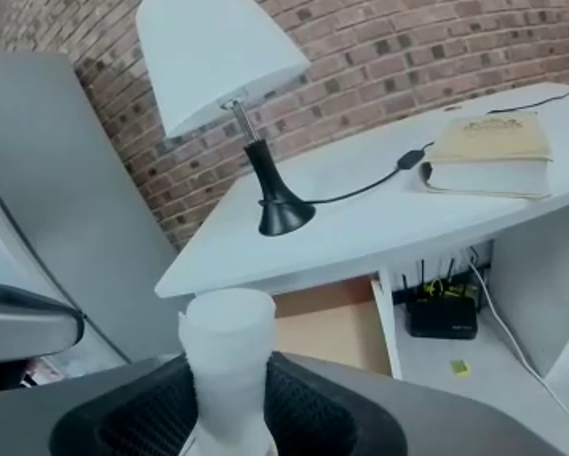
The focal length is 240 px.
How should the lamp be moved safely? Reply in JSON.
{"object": "lamp", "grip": "black base", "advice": "unplug it first, keep it upright and avoid pulling the cord"}
Figure out whether the spot at (350, 242) or the spot at (119, 47) is nearer the camera.
the spot at (350, 242)
Would you say the spot at (127, 253) or the white cylinder located at (229, 373) is farther from the camera?
the spot at (127, 253)
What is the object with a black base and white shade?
A table lamp.
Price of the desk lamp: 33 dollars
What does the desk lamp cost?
The desk lamp costs 33 dollars.
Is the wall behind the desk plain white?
No, it's brick-patterned.
Let me know the depth of the spot at (464, 208). Give it in meters.
about 0.261 metres
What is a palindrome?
A palindrome is a word or phrase that reads the same forwards and backwards.
